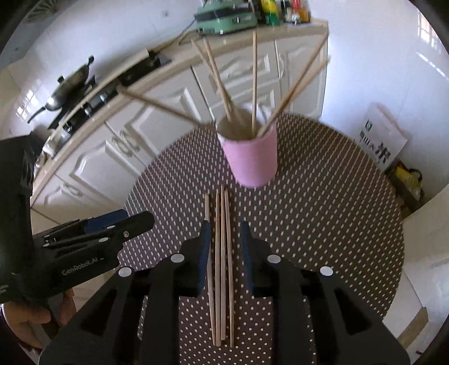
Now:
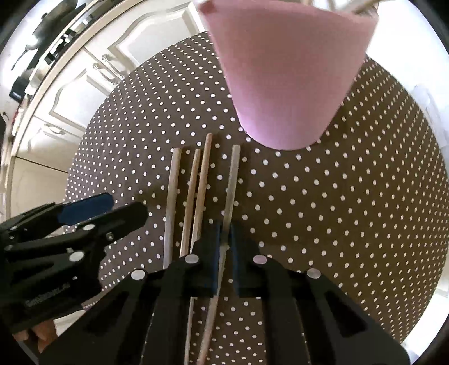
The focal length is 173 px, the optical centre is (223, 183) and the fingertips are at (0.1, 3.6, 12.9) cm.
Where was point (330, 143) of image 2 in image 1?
[283, 174]
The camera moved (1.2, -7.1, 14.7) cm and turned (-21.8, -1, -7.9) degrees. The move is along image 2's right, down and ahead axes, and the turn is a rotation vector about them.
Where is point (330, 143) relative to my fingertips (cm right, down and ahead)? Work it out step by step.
Same point in image 1: (283, 174)
Lens distortion: too large to triangulate
Estimated depth ≈ 11.1 cm
Right of the camera ≈ 8.1 cm
Down from the camera ≈ -3.1 cm
From the fingertips = (right, down, depth) − fingertips = (8.1, -3.1, 11.1) − (0.1, 3.6, 12.9) = (8.0, -6.7, -1.8) cm
If I closed now, would that point be between the fingertips? no
